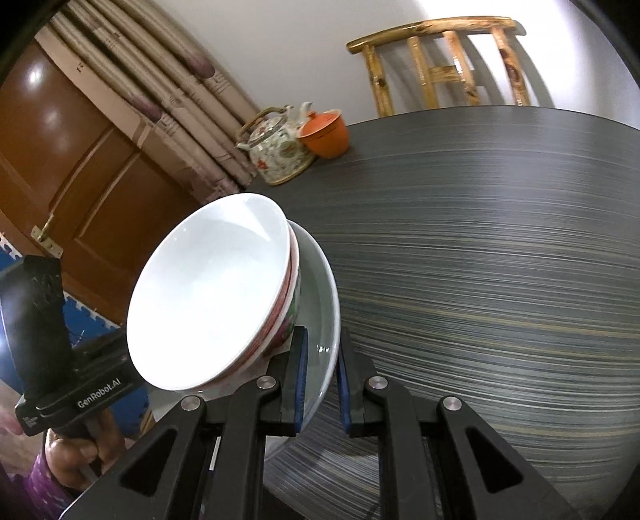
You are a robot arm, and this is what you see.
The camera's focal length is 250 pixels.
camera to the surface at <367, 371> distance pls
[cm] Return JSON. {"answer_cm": 8.4}
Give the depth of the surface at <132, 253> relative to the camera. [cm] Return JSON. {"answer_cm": 73.4}
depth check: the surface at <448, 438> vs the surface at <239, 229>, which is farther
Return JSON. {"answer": "surface at <239, 229>"}
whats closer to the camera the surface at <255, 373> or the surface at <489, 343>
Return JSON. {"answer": "surface at <255, 373>"}
